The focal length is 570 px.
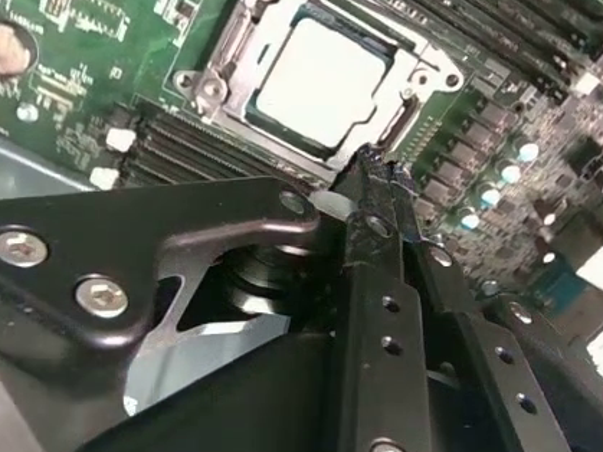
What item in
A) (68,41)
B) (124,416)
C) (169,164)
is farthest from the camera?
(169,164)

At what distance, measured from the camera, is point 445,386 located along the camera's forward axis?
3.46 inches

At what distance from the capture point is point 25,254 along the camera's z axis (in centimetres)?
7.2

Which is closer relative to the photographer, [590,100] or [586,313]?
[590,100]

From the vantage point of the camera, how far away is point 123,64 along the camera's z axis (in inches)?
9.17

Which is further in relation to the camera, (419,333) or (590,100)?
(590,100)

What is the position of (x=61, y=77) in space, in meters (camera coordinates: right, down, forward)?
(-0.098, -0.061, 0.237)

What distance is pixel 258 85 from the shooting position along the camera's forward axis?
9.01 inches

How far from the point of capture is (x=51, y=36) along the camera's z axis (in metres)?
0.23

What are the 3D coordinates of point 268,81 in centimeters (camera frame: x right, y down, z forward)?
(-1.3, -5.7, 22.6)

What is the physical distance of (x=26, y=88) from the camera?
0.24 meters

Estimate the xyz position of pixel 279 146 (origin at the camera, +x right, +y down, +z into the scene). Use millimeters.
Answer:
(-9, -35, 248)

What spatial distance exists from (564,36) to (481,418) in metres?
0.18

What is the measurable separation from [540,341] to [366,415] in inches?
2.13

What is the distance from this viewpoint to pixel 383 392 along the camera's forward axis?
0.07 m

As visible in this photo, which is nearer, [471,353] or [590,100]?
[471,353]

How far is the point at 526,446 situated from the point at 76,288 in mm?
59

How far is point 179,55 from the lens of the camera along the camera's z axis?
23.0cm

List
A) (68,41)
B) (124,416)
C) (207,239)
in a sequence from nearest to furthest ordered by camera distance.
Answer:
(124,416), (207,239), (68,41)

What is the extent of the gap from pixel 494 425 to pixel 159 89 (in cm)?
20.1

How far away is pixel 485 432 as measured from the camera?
77 millimetres

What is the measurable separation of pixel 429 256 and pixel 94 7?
6.82 inches

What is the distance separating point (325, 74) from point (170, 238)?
15.3 cm
